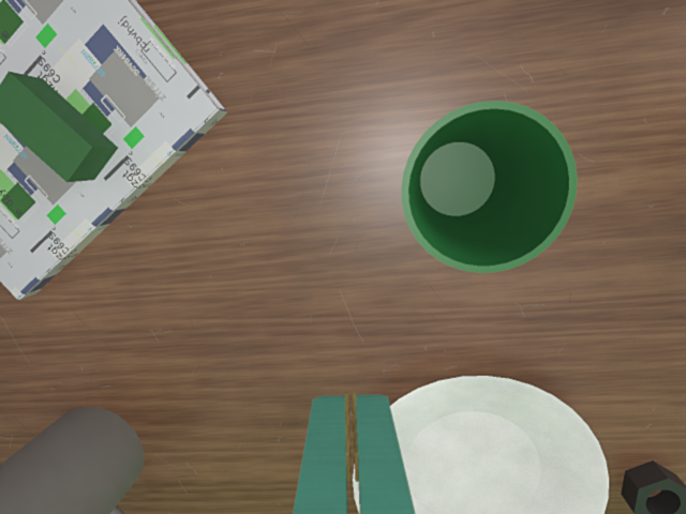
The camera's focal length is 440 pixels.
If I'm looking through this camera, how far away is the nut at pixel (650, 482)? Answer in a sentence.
Looking through the camera, the nut at pixel (650, 482) is about 27.8cm away.
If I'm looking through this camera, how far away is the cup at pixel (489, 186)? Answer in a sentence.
Looking through the camera, the cup at pixel (489, 186) is about 25.8cm away.
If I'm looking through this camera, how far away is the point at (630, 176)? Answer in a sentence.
Looking through the camera, the point at (630, 176) is about 25.3cm away.
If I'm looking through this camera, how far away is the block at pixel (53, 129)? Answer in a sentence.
Looking through the camera, the block at pixel (53, 129) is about 24.1cm away.
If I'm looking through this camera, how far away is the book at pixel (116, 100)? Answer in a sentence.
Looking through the camera, the book at pixel (116, 100) is about 25.8cm away.
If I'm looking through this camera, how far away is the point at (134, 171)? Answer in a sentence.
Looking through the camera, the point at (134, 171) is about 26.6cm away.
